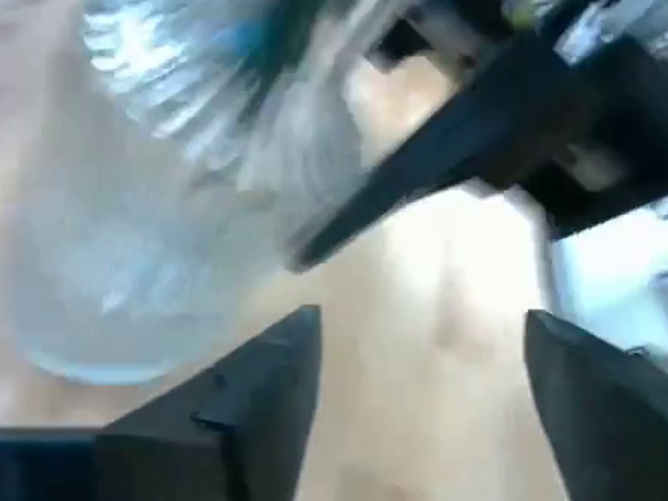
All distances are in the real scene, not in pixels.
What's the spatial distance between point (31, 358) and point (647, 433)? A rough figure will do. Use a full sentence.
In the real scene, point (31, 358) and point (647, 433) are separated by 132 millimetres, point to point.
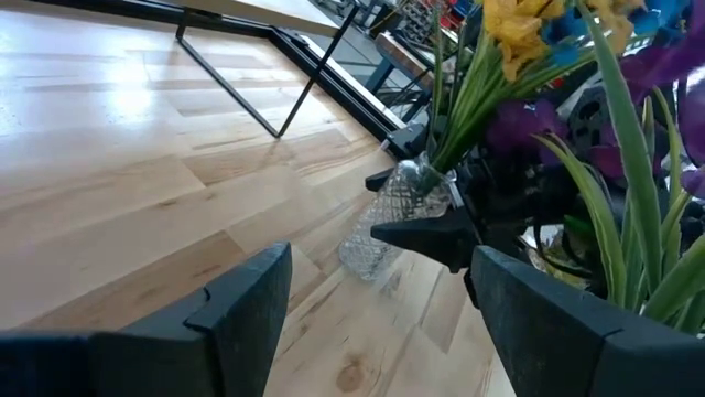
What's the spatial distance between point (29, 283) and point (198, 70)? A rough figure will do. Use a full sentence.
In the real scene, point (29, 283) and point (198, 70) are separated by 341 millimetres, point to point.
